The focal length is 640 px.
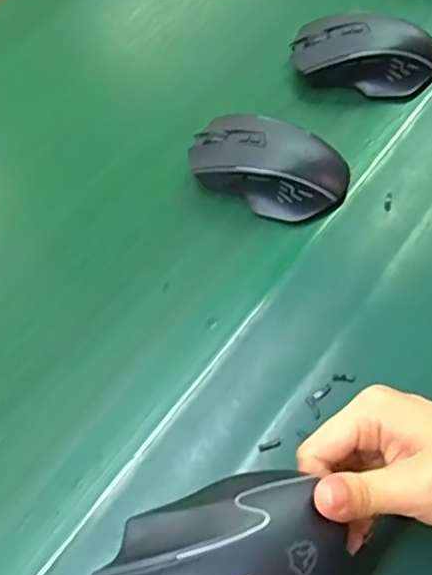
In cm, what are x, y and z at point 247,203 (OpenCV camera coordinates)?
(2.3, -6.3, 46.5)

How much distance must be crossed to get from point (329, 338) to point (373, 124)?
0.185 meters

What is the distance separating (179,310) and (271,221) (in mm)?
94

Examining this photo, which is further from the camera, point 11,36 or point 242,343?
point 11,36

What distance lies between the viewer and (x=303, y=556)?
277mm

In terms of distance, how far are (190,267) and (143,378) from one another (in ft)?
0.274

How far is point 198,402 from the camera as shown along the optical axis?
1.324 feet

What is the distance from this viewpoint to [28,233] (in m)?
0.489

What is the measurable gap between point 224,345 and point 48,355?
0.120m

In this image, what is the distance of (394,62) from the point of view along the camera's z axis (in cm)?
47.9

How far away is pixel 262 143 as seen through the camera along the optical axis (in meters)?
0.443

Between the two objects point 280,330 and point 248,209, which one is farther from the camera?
point 248,209

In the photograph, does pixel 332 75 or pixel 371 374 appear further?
pixel 332 75

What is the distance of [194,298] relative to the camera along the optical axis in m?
0.446

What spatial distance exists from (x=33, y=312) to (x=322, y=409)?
0.211 m

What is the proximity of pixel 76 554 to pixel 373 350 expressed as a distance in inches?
8.28

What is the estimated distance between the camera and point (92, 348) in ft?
1.441

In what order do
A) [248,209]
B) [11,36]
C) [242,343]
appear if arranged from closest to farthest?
[242,343] < [248,209] < [11,36]

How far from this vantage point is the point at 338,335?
0.412m

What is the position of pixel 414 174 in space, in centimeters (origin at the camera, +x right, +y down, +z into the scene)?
(14.6, -8.4, 45.5)

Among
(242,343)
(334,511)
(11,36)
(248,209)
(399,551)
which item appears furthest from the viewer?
(11,36)

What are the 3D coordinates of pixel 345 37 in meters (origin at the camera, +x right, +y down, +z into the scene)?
(0.102, -0.197, 0.482)

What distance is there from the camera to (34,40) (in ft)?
1.981
